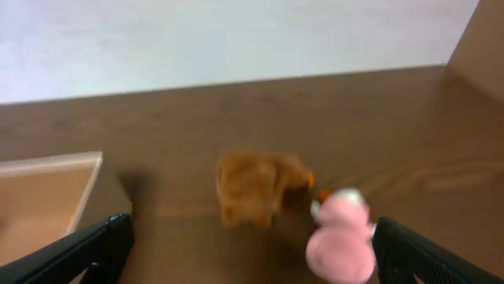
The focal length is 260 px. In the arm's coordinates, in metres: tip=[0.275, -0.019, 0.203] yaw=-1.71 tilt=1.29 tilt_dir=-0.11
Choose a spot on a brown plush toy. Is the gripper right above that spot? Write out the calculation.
Brown plush toy: pixel (257, 176)
Going straight down, the gripper lands: below the picture
Gap right in the picture ≈ -0.003 m
Gap up in the picture ≈ 0.145 m
Picture right, in the arm's axes = (cos(yaw), sin(yaw)) = (cos(-1.71), sin(-1.71)) = (-0.139, -0.990)
Picture up, in the arm's axes = (-sin(yaw), cos(yaw)) = (0.990, -0.139)
Move = gap right × picture right + gap up × picture up = -0.003 × (-0.139, -0.990) + 0.145 × (0.990, -0.139) = (0.144, -0.017) m
New position = tip + move = (0.275, -0.019) + (0.144, -0.017) = (0.419, -0.036) m
Length of the move = √(0.144² + (-0.017)²) = 0.145 m
Lined up (within 0.02 m)? 0.145 ≥ 0.02, so no
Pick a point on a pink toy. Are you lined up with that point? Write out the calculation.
Pink toy: pixel (340, 253)
Going straight down, the gripper lands: below the picture
Gap right in the picture ≈ 0.076 m
Gap up in the picture ≈ 0.069 m
Picture right, in the arm's axes = (cos(yaw), sin(yaw)) = (cos(-1.71), sin(-1.71)) = (-0.139, -0.990)
Picture up, in the arm's axes = (-sin(yaw), cos(yaw)) = (0.990, -0.139)
Move = gap right × picture right + gap up × picture up = 0.076 × (-0.139, -0.990) + 0.069 × (0.990, -0.139) = (0.058, -0.085) m
New position = tip + move = (0.275, -0.019) + (0.058, -0.085) = (0.333, -0.104) m
Length of the move = √(0.058² + (-0.085)²) = 0.103 m
Lined up (within 0.02 m)? 0.103 ≥ 0.02, so no
